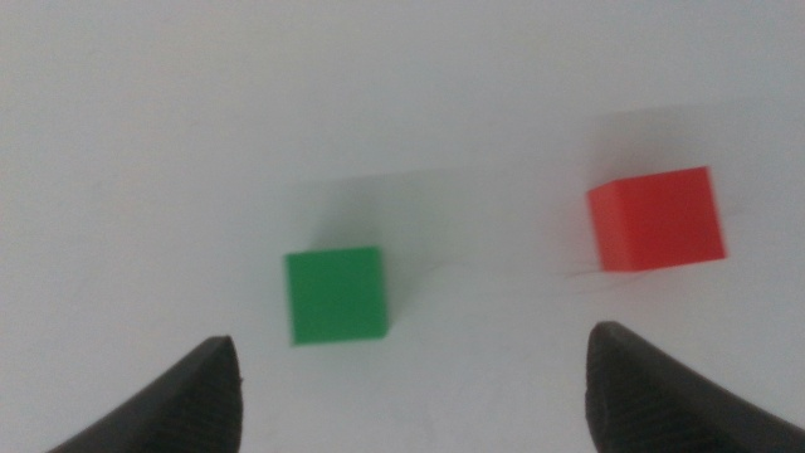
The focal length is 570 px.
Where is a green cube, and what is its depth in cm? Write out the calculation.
Pixel: (336, 296)
Endpoints: (290, 299), (382, 291)
Span in pixels = √((382 - 290)² + (299 - 291)²) = 92 px
Physical span ≈ 4.8 cm
Depth = focal length · physical span / span in pixels = 570 · 4.8 / 92 = 29.7 cm
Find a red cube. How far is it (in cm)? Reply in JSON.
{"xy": [655, 218], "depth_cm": 27.8}
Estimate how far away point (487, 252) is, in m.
0.341
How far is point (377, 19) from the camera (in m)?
0.358
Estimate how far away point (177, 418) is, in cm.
8.9
